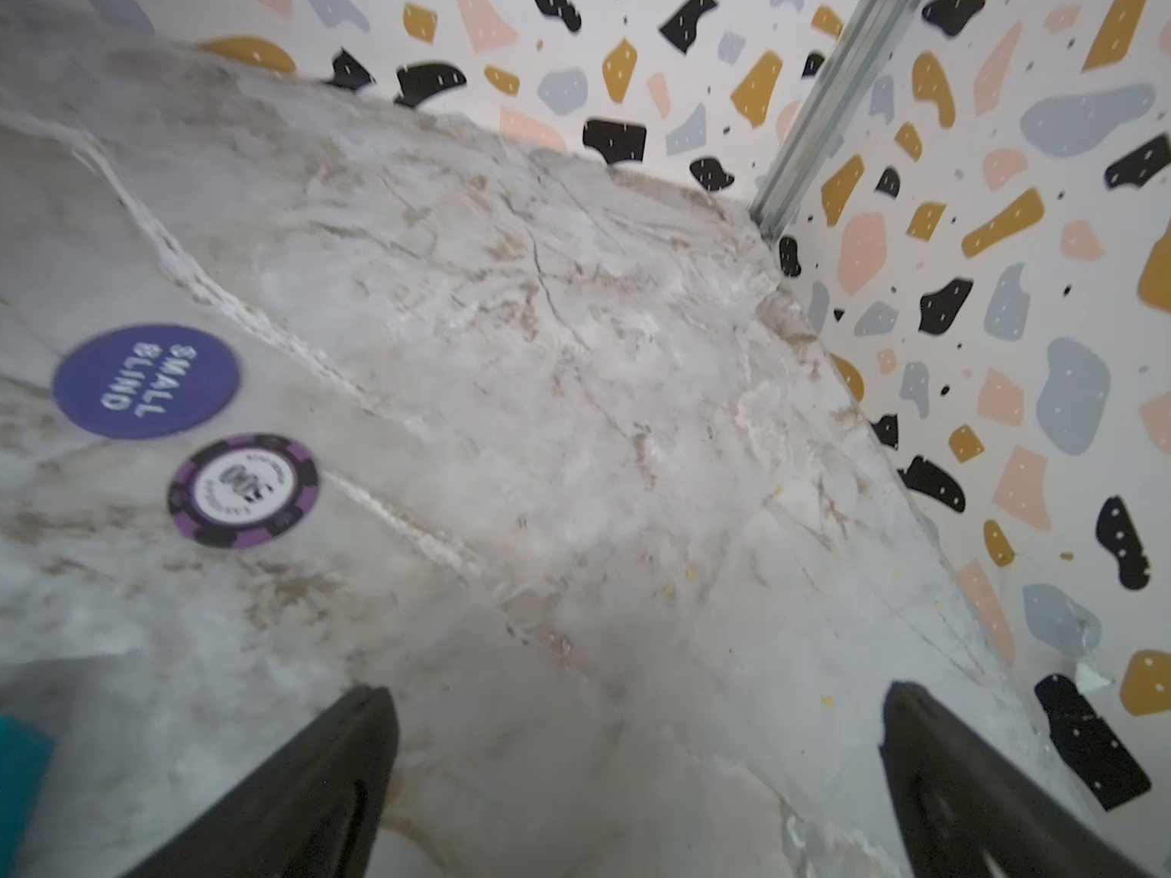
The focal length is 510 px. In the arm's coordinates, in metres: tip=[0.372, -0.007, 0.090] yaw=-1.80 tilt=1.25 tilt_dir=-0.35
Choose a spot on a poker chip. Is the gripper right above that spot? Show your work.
Poker chip: pixel (243, 490)
Spot straight below the gripper: (543, 796)
Gap right in the picture ≈ -0.113 m
Gap up in the picture ≈ 0.069 m
Picture right, in the arm's axes = (cos(yaw), sin(yaw)) = (cos(-1.80), sin(-1.80)) = (-0.227, -0.974)
Picture up, in the arm's axes = (-sin(yaw), cos(yaw)) = (0.974, -0.227)
Move = gap right × picture right + gap up × picture up = -0.113 × (-0.227, -0.974) + 0.069 × (0.974, -0.227) = (0.093, 0.094) m
New position = tip + move = (0.372, -0.007) + (0.093, 0.094) = (0.465, 0.087) m
Distance to move = √(0.093² + 0.094²) = 0.132 m
Lined up (within 0.02 m)? 0.132 ≥ 0.02, so no
